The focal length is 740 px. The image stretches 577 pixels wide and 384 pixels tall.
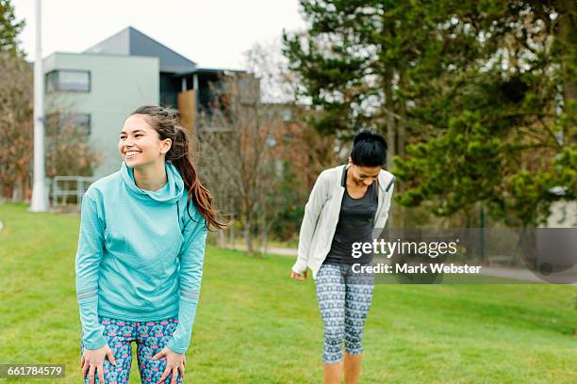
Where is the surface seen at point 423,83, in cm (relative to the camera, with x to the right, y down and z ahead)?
(241, -194, 1308)

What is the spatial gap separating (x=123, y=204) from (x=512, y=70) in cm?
1006

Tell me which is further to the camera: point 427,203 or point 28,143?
point 28,143

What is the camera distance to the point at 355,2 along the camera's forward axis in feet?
57.2

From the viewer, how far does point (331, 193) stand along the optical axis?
459cm

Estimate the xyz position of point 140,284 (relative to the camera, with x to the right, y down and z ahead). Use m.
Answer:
(-0.59, 0.37, 2.92)

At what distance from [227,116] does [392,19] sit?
673 centimetres

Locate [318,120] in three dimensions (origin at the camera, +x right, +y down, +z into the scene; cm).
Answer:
(78, -186, 1923)

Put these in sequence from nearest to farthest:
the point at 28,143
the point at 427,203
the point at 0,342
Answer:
1. the point at 0,342
2. the point at 427,203
3. the point at 28,143

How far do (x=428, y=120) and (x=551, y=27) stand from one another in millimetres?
4463

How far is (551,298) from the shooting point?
50.9 ft

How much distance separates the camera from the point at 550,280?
43.0 feet

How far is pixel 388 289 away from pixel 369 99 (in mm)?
6587

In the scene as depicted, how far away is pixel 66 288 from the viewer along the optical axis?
9453mm

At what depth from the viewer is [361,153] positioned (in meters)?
4.46

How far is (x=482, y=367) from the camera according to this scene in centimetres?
620

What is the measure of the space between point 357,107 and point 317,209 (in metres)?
14.9

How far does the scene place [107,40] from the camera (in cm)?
4147

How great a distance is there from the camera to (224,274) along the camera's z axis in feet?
43.2

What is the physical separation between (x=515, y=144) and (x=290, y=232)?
42.1 ft

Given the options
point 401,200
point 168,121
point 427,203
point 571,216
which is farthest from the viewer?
point 427,203

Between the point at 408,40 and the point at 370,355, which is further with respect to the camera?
the point at 408,40

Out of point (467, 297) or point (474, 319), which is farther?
point (467, 297)
